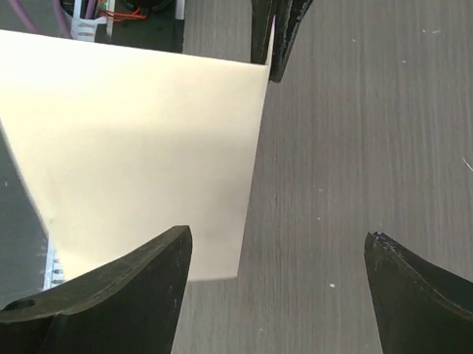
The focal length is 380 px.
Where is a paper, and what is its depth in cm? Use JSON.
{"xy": [133, 142], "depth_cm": 14.1}
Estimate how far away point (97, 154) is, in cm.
14.4
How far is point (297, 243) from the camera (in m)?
0.45
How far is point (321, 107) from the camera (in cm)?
47.8
